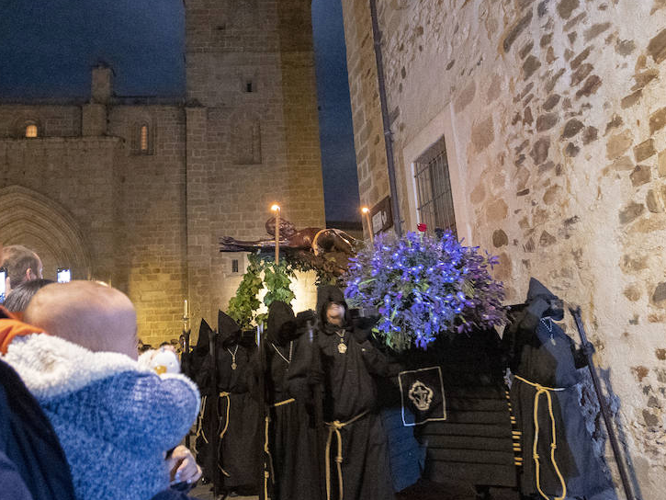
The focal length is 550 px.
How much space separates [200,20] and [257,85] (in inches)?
129

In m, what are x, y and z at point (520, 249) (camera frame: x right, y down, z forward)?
(1.85, -0.02, 5.66)

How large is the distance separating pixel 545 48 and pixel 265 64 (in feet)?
54.8

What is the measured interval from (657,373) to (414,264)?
1.88 m

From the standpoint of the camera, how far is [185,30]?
19.9 metres

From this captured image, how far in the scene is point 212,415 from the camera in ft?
22.5

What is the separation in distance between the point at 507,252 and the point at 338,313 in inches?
92.6

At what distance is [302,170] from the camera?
19853 mm

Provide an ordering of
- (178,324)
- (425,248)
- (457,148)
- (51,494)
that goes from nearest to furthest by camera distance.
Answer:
(51,494), (425,248), (457,148), (178,324)

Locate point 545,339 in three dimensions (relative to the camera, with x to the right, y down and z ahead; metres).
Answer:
(1.66, 0.70, 4.54)

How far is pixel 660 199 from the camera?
4.10 metres

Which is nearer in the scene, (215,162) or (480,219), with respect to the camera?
(480,219)

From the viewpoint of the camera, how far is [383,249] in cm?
465

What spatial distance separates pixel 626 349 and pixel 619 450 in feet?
2.55

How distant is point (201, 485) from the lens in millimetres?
7245

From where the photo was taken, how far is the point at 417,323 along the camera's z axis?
4.36 metres

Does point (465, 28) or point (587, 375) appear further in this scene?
point (465, 28)

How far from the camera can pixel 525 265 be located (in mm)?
5612

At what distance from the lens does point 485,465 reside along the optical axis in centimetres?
472

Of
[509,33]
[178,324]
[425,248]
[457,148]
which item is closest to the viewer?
[425,248]

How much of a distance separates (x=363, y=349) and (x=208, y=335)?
4028mm

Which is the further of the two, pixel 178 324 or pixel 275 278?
pixel 178 324

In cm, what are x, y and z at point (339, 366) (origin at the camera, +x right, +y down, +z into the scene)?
(3, 86, 413)
